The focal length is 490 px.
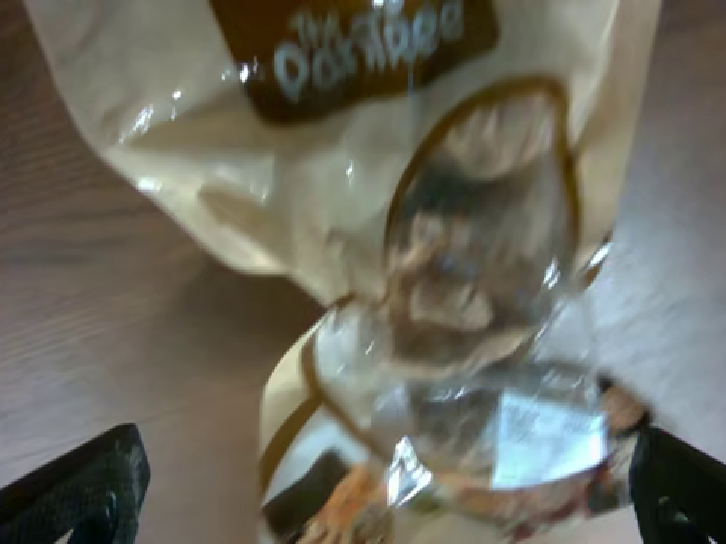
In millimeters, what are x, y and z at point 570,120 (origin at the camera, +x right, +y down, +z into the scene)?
(54, -39, 124)

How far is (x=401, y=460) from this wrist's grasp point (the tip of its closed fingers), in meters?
0.07

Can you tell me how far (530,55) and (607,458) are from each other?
120 millimetres

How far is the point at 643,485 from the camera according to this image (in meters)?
0.09

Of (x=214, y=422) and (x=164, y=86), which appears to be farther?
(x=214, y=422)

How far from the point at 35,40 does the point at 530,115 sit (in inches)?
5.37

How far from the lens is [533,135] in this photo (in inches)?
4.84

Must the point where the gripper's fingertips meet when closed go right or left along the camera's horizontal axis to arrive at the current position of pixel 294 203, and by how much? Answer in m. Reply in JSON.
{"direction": "left", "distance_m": 0.021}

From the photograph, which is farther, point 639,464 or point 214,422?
point 214,422

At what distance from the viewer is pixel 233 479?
23.1 cm

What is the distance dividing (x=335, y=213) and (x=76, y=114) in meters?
0.07

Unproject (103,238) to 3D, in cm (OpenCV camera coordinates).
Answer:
(-8.7, -1.2, 17.0)

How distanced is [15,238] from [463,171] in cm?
15.0

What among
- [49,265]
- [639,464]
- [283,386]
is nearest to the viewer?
[639,464]

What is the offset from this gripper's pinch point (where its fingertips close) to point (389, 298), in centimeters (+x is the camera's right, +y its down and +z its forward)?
(0.2, -2.8, 3.5)

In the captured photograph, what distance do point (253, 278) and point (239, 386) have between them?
52 millimetres

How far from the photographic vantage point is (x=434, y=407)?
15.2 cm

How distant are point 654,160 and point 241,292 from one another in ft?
0.49

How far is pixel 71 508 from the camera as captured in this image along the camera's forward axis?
76mm

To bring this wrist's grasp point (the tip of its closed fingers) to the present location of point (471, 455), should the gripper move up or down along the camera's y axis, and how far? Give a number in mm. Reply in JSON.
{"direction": "down", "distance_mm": 24}

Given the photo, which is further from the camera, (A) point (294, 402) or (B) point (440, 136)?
(A) point (294, 402)

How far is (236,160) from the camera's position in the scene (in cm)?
11.8

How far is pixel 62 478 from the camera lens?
0.243 ft

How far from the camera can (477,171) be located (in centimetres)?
12.8

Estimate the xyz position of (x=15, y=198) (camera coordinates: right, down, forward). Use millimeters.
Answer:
(-111, -24, 163)

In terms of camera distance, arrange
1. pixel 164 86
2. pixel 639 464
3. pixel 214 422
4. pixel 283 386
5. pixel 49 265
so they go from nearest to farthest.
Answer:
pixel 639 464
pixel 164 86
pixel 283 386
pixel 49 265
pixel 214 422

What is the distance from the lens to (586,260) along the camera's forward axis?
0.14 m
